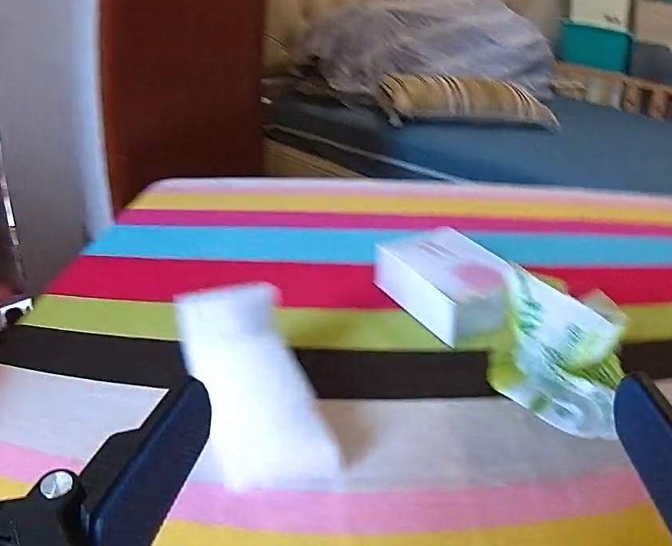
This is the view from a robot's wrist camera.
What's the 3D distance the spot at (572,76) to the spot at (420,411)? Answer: 145.0 inches
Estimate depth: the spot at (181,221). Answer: 19.2 inches
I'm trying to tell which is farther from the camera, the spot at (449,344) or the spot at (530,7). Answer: the spot at (530,7)
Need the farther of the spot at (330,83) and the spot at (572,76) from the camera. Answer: the spot at (572,76)
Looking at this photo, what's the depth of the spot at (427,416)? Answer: 10.1 inches
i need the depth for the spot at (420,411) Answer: 10.3 inches
